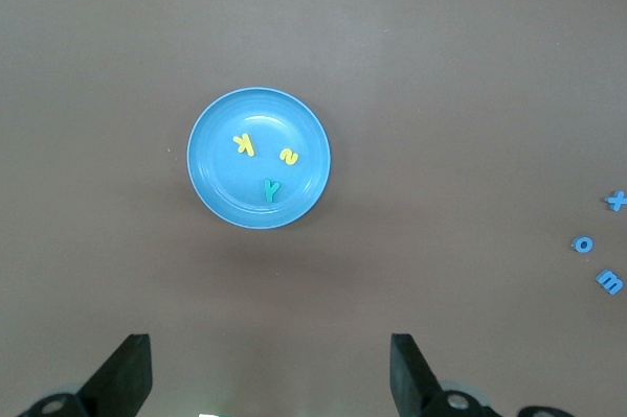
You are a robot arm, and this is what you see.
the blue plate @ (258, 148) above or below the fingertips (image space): above
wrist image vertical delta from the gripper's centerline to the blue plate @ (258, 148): up: 8.3 centimetres
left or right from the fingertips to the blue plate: left
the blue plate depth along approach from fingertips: 42.4 centimetres
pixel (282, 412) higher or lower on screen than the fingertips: lower
